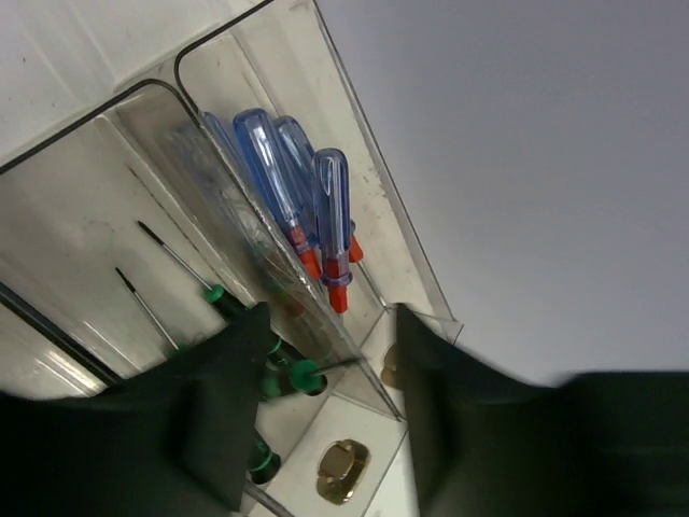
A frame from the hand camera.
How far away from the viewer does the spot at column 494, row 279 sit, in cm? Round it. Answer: 33
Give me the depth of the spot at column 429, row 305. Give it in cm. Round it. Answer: 39
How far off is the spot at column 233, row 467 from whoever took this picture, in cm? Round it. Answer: 9
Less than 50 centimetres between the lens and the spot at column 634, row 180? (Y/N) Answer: Y
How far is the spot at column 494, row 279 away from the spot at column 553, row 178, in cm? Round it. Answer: 10
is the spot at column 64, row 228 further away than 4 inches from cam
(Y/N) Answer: Y
